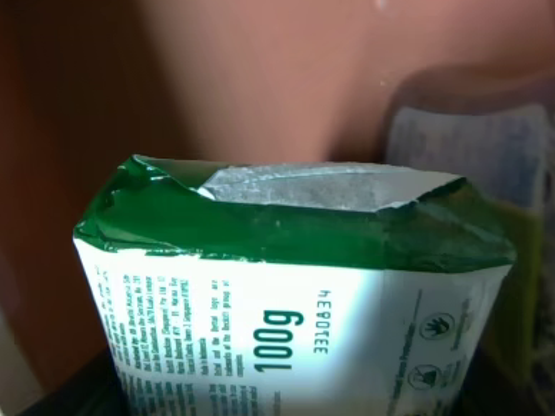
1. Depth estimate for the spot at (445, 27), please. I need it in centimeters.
16.8 centimeters
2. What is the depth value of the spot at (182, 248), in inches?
2.2 inches
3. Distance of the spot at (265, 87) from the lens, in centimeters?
16.4 centimeters
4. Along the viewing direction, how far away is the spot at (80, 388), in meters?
0.065 meters
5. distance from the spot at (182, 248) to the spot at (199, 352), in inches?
0.6 inches
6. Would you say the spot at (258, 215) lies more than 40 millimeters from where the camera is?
yes
